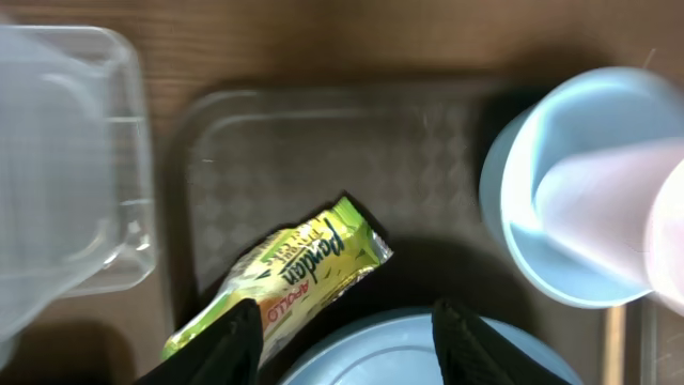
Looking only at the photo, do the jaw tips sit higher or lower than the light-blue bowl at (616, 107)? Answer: lower
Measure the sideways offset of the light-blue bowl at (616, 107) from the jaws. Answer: 14.9 centimeters right
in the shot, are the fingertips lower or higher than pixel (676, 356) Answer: higher
